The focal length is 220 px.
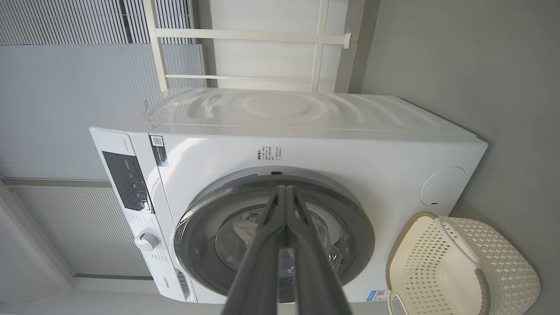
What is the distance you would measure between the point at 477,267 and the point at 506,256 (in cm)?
7.8

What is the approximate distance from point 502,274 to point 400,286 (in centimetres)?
27.8

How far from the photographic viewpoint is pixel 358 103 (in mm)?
614

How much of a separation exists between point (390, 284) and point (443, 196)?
0.266 m

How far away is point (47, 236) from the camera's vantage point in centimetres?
167.7

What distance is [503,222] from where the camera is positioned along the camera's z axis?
0.388 metres

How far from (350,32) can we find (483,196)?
2.860 feet

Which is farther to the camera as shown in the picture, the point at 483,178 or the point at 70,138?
the point at 70,138

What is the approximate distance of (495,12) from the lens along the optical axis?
1.330 ft

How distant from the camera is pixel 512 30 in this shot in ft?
1.227

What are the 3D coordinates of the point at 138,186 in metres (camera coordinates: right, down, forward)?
(-0.303, 0.062, 0.451)

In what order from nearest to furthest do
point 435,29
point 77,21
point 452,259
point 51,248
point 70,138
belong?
point 452,259, point 435,29, point 77,21, point 70,138, point 51,248

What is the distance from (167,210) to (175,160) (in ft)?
0.445

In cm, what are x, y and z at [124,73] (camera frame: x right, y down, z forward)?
(-83.6, -44.9, 111.5)

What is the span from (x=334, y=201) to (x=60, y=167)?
1.871m

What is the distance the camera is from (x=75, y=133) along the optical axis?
4.166ft

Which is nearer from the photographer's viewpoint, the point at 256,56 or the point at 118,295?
the point at 256,56

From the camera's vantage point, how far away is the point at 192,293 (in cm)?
61.5

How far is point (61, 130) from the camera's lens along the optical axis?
125.6cm

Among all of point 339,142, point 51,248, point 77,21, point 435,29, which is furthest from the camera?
point 51,248

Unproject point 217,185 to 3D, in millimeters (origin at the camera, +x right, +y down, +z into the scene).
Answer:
(-125, 56, 423)

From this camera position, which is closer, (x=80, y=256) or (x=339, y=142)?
(x=339, y=142)

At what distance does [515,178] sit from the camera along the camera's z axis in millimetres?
374
